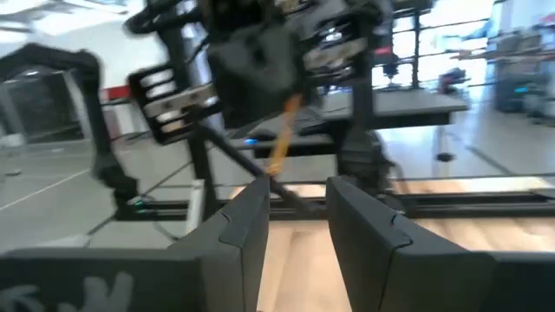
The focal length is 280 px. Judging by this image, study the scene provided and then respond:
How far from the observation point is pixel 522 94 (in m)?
4.020

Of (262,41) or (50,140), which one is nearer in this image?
(262,41)

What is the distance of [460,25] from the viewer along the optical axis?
4397mm

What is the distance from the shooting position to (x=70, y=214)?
2794 millimetres

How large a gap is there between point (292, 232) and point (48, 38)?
612.3 cm

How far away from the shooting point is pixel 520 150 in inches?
116.03

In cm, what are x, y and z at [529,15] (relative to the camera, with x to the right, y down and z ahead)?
(359.5, -201.1, 393.8)

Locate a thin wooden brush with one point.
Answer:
[282,139]

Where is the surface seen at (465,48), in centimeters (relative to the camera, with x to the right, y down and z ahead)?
(306.4, -174.8, 447.4)

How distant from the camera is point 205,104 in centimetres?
21.1

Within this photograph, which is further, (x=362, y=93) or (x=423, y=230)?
(x=362, y=93)

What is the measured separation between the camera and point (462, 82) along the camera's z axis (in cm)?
463.1

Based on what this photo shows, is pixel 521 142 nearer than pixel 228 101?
No

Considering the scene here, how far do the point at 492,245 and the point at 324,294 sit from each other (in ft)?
0.995

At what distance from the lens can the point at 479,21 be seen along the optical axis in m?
4.314

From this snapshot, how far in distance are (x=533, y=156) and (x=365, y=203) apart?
3681 mm

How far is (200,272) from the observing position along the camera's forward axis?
1.41 inches

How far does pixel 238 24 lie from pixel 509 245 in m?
0.550
